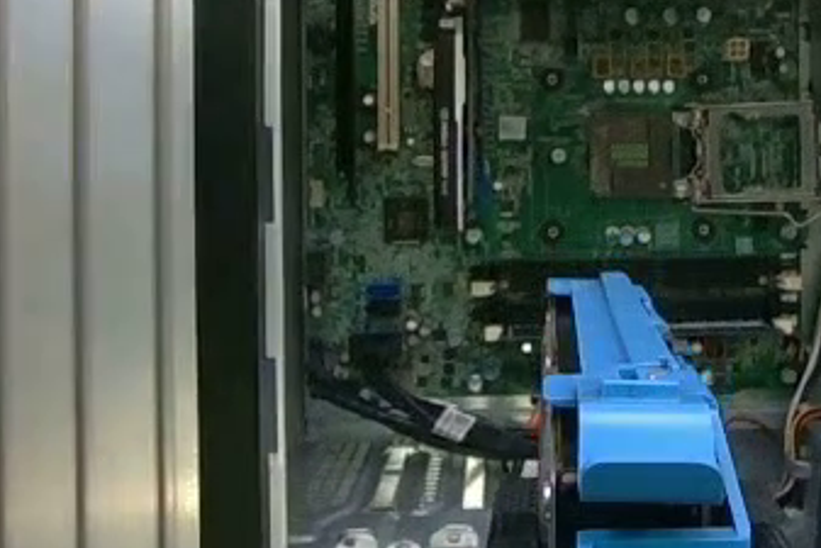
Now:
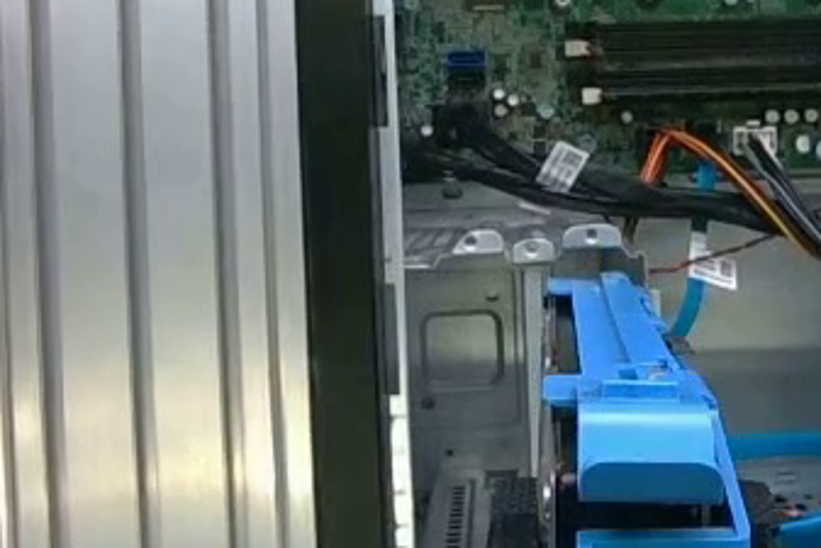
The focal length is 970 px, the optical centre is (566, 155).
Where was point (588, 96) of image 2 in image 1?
[490, 332]
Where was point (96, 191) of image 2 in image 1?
[47, 391]
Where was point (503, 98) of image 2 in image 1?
[415, 329]
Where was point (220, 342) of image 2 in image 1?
[156, 530]
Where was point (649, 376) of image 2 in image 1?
on the gripper
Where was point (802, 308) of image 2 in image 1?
hidden
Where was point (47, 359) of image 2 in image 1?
out of view
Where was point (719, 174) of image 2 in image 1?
hidden
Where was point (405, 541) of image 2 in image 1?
out of view
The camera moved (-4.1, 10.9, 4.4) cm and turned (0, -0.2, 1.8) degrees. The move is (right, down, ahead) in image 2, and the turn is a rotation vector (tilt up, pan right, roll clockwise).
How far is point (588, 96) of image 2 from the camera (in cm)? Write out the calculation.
In image 1: (490, 332)
Lens distortion: small
Without the rotation = (490, 332) rotated by (0, 0.2, -1.8) degrees = (499, 334)
Parallax in y = 334 - 96 = 238 px
Pixels from centre = 334 - 155 = 179 px
Depth = (focal length × move down - pixels from centre × move ahead) / parallax = (970 × 10.9 - 179 × 4.4) / 238 = (10573 - 787.6) / 238 = 9785.4 / 238 = 41.1 cm
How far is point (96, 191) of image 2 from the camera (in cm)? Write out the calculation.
In image 1: (47, 391)
Lens distortion: small
Without the rotation = (47, 391) rotated by (0, 0.2, -1.8) degrees = (59, 407)
Parallax in y = 407 - 191 = 216 px
Pixels from centre = 407 - 155 = 252 px
Depth = (focal length × move down - pixels from centre × move ahead) / parallax = (970 × 10.9 - 252 × 4.4) / 216 = (10573 - 1108.8) / 216 = 9464.2 / 216 = 43.8 cm
